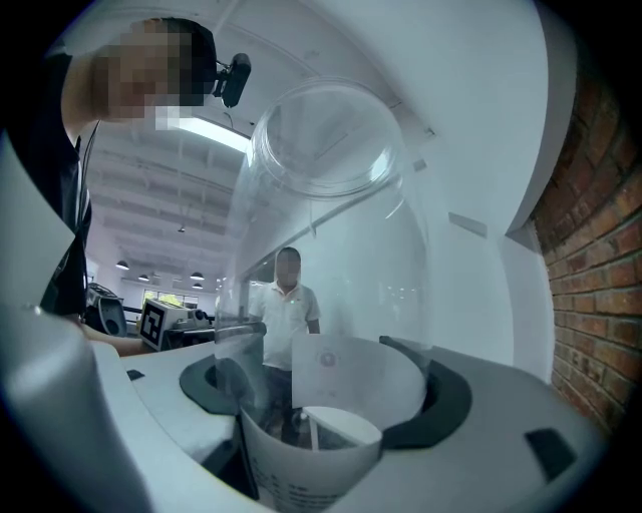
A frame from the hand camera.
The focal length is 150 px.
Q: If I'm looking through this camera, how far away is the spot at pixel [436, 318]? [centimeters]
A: Approx. 70.2 cm
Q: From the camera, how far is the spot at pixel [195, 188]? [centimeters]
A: Approx. 253.1 cm
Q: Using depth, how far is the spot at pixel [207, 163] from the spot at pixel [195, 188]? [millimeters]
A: Approx. 821 mm
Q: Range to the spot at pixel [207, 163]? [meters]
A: Approx. 2.086 m
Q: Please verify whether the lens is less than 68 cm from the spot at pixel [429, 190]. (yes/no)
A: No
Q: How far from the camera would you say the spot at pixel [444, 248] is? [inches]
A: Approx. 29.4 in
